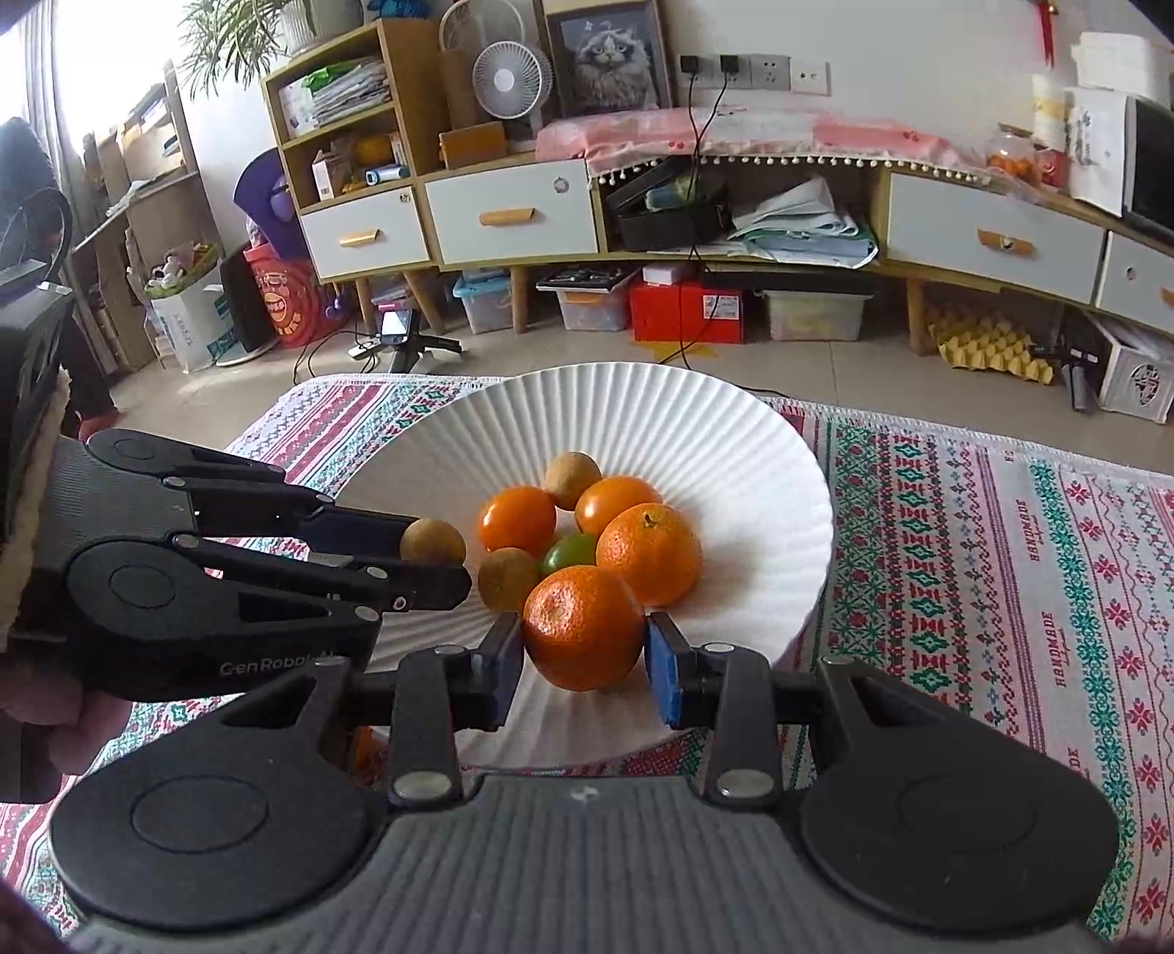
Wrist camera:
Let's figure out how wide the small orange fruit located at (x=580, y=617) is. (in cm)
3.0 centimetres
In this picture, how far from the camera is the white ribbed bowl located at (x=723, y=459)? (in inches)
9.0 inches
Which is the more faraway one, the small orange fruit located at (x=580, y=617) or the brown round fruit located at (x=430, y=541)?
the brown round fruit
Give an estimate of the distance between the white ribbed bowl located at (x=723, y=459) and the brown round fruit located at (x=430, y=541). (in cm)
12.6 centimetres
